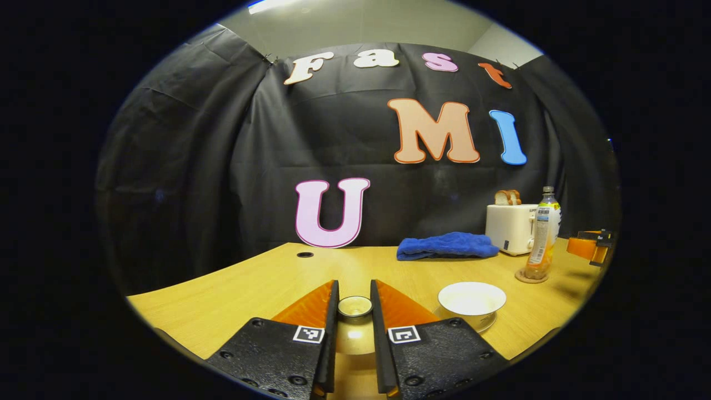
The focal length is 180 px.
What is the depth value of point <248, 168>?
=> 685mm.
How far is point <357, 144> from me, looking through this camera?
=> 714mm.
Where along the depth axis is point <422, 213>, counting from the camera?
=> 691mm.
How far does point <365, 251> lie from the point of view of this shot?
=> 616mm.
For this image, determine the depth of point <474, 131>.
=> 596mm.
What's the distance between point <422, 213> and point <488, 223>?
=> 285mm.
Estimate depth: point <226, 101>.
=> 576mm.
